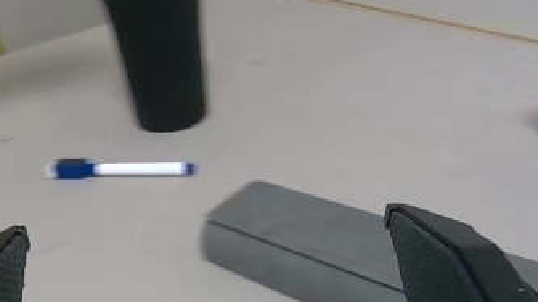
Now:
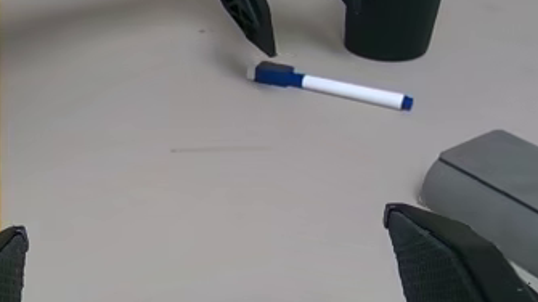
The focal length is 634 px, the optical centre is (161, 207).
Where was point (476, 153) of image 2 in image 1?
[236, 207]
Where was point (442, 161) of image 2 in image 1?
[209, 221]
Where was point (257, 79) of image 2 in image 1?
[56, 176]
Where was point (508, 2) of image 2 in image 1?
[271, 53]
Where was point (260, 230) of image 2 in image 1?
out of view
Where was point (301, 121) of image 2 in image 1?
[98, 208]
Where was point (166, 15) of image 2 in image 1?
out of view
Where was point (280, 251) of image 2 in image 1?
out of view
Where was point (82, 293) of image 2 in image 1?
out of view
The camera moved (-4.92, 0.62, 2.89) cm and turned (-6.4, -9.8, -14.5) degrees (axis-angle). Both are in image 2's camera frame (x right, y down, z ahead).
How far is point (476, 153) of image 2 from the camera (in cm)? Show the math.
Same point in image 1: (236, 207)
Lens distortion: small
Corrected for the turn = (236, 207) rotated by (6.4, 9.8, 14.5) degrees = (356, 169)
Shift in x = 356 - 476 = -120 px
Pixels from centre = 356 - 161 = 195 px
Depth = (focal length · move right - pixels from centre · move ahead) / shift = (634 · (-4.92) - 195 · 2.89) / (-120) = (-3119.28 - 563.55) / (-120) = -3682.83 / (-120) = 30.7 cm
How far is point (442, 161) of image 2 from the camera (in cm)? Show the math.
Same point in image 1: (209, 221)
Lens distortion: small
Corrected for the turn = (209, 221) rotated by (6.4, 9.8, 14.5) degrees = (324, 176)
Shift in x = 324 - 442 = -118 px
Pixels from centre = 324 - 161 = 163 px
Depth = (focal length · move right - pixels from centre · move ahead) / shift = (634 · (-4.92) - 163 · 2.89) / (-118) = (-3119.28 - 471.07) / (-118) = -3590.35 / (-118) = 30.4 cm
